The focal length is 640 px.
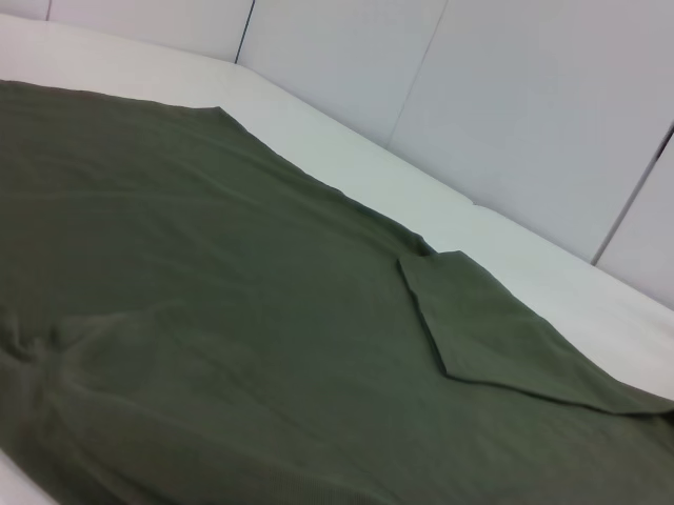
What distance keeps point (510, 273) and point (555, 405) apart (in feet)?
0.90

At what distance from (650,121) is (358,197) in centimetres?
40.1

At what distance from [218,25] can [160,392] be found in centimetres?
102.2

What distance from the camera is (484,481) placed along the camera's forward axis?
348 mm

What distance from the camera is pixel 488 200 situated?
98.7cm

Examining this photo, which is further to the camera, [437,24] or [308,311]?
[437,24]

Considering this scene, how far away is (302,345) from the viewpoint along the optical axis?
0.40m

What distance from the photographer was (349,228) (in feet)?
2.06

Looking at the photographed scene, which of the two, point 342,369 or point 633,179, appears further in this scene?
point 633,179

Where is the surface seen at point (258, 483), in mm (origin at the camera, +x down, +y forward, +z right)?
(99, 282, -31)

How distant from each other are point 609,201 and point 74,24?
83.2cm

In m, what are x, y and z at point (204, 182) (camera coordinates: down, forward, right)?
(-0.070, 0.602, -0.118)

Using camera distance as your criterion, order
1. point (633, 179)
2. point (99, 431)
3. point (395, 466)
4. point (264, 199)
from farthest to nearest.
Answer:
point (633, 179) → point (264, 199) → point (395, 466) → point (99, 431)

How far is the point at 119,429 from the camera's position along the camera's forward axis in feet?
0.92

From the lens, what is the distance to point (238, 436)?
1.000ft

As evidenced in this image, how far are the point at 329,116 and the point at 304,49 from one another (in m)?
0.13

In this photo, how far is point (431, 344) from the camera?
1.536 feet

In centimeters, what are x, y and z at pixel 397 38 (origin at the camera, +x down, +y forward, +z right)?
(-36.1, 106.3, 11.0)

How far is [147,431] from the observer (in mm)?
284

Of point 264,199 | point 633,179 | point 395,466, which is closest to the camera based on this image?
point 395,466

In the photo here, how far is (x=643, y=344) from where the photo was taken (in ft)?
2.17

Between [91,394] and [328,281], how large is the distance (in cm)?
23.7

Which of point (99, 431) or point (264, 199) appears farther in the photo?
point (264, 199)
